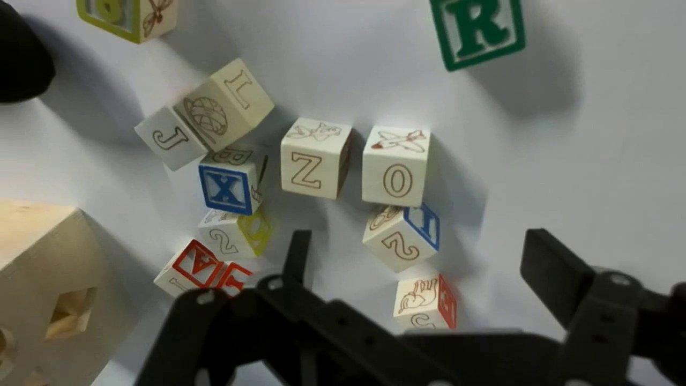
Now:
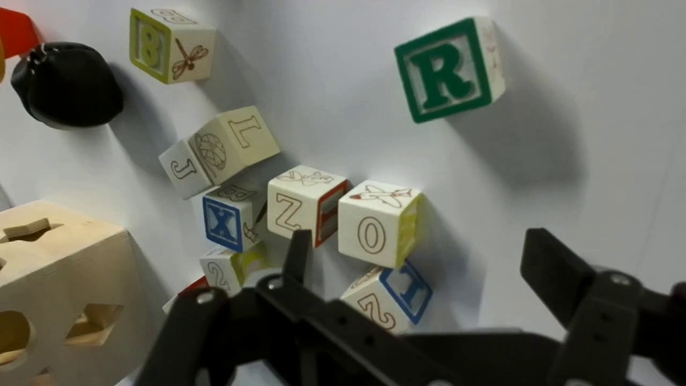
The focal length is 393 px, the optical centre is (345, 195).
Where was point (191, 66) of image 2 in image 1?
[159, 18]
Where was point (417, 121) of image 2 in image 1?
[450, 70]
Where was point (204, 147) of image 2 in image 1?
[197, 113]
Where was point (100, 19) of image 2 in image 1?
out of view
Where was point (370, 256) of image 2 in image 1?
[396, 199]
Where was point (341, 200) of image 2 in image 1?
[365, 152]
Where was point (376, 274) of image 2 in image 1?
[398, 214]
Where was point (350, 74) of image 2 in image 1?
[354, 18]
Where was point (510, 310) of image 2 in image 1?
[508, 223]
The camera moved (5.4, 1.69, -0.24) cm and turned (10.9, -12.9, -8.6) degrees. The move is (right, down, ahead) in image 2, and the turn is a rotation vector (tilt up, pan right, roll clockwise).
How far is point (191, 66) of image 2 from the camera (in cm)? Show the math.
Match in image 1: (159, 18)
Lens distortion: small
With the camera's turn undone = (159, 18) rotated by (-10.9, 12.9, 8.6) degrees = (286, 94)
Parallax in x = 286 - 191 = 95 px
Pixels from centre = 286 - 345 = -59 px
Depth = (focal length · move right - pixels from centre · move ahead) / parallax = (393 · 5.4 - (-59) · (-0.24)) / 95 = (2122.2 - 14.16) / 95 = 2108.04 / 95 = 22.2 cm
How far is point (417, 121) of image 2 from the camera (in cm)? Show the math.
Match in image 1: (450, 70)
Lens distortion: small
With the camera's turn undone = (450, 70) rotated by (-10.9, 12.9, 8.6) degrees = (560, 165)
Parallax in x = 560 - 417 = 143 px
Pixels from centre = 560 - 345 = 215 px
Depth = (focal length · move right - pixels from centre · move ahead) / parallax = (393 · 5.4 - 215 · (-0.24)) / 143 = (2122.2 - (-51.6)) / 143 = 2173.8 / 143 = 15.2 cm
